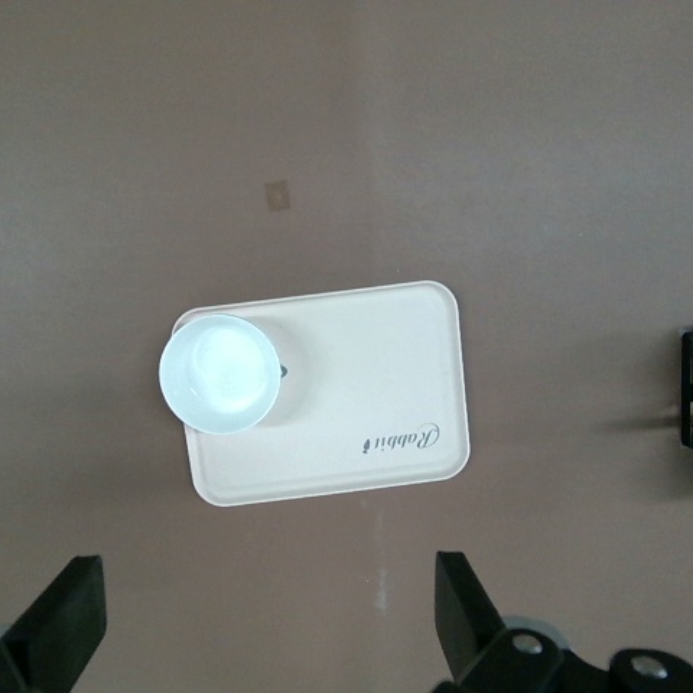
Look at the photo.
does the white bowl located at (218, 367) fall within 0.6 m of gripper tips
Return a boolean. true
